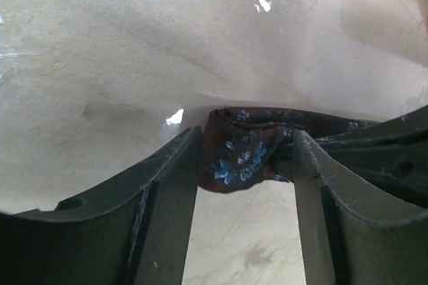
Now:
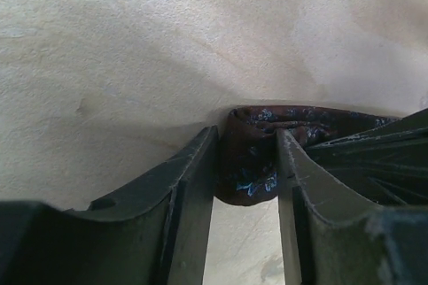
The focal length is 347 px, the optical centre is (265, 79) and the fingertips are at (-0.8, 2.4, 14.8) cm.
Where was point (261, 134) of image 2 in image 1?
[238, 131]
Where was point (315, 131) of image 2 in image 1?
[290, 131]
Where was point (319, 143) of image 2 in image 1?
[293, 142]
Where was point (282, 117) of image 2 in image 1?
[259, 117]
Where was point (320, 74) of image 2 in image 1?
[298, 83]
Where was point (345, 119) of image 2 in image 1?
[319, 120]
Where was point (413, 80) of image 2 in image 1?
[393, 88]
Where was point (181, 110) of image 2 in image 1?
[170, 113]
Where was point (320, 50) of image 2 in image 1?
[297, 62]
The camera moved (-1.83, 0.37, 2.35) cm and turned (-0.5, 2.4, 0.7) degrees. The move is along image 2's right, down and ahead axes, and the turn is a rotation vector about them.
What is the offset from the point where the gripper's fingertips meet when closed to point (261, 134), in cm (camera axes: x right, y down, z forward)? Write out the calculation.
In image 1: (238, 131)
Lens distortion: small
Without the rotation = (238, 131) rotated by (0.5, -2.4, -0.7) degrees = (224, 129)
Parallax in x = 224 - 261 = -37 px
Pixels from centre = 224 - 265 = -41 px
Depth = (focal length * move right - pixels from centre * move ahead) / parallax = (347 * (-1.83) - (-41) * 2.35) / (-37) = (-635.01 - (-96.35)) / (-37) = -538.66 / (-37) = 14.6 cm
Right of the camera = (x - centre x) * depth / focal length = (261 - 265) * 14.6 / 347 = -0.2 cm
Down from the camera = (y - centre y) * depth / focal length = (134 - 79) * 14.6 / 347 = 2.3 cm
From the fingertips = (right, down, depth) - fingertips = (-0.2, 2.3, 14.6) - (-0.8, 2.4, 14.8) = (0.6, -0.1, -0.2) cm
Would the fingertips close on that exact spot? yes
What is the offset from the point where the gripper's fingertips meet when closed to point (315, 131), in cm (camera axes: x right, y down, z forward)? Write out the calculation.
In image 1: (290, 131)
Lens distortion: small
Without the rotation = (290, 131) rotated by (0.5, -2.4, -0.7) degrees = (276, 128)
Parallax in x = 276 - 315 = -39 px
Pixels from centre = 276 - 265 = 11 px
Depth = (focal length * move right - pixels from centre * move ahead) / parallax = (347 * (-1.83) - 11 * 2.35) / (-39) = (-635.01 - 25.85) / (-39) = -660.86 / (-39) = 16.9 cm
Right of the camera = (x - centre x) * depth / focal length = (315 - 265) * 16.9 / 347 = 2.4 cm
Down from the camera = (y - centre y) * depth / focal length = (131 - 79) * 16.9 / 347 = 2.5 cm
From the fingertips = (right, down, depth) - fingertips = (2.4, 2.5, 16.9) - (-0.8, 2.4, 14.8) = (3.2, 0.1, 2.1) cm
Would the fingertips close on that exact spot? maybe
